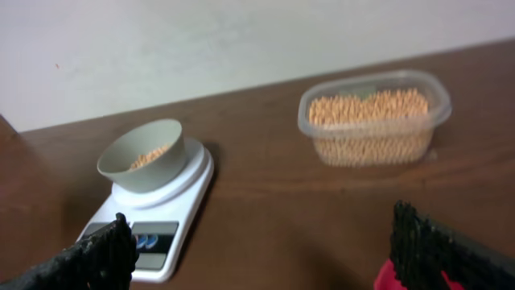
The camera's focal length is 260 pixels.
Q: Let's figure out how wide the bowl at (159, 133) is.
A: The width of the bowl at (159, 133) is 97 mm.
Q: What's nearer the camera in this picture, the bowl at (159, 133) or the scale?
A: Between the scale and the bowl at (159, 133), the nearer to the camera turns out to be the scale.
